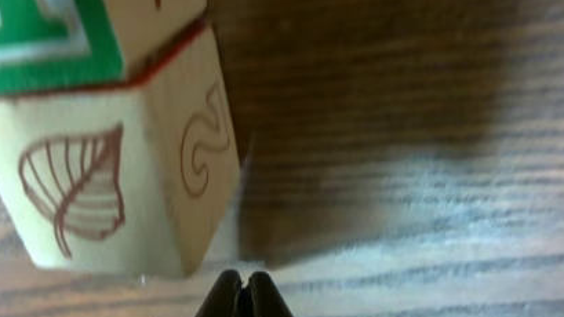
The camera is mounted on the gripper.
When point (250, 46) and point (14, 57) are compared by camera distance, the farther is point (250, 46).
The range from the camera to point (563, 84) is 0.07 meters.
The distance between the lens and point (106, 134) is 0.06 meters.
The distance of point (563, 84) from point (106, 134) is about 0.07 meters.
The depth of point (173, 66) is 0.06 meters.
The Euclidean distance from point (173, 66) to point (250, 46) measures 0.02 meters.
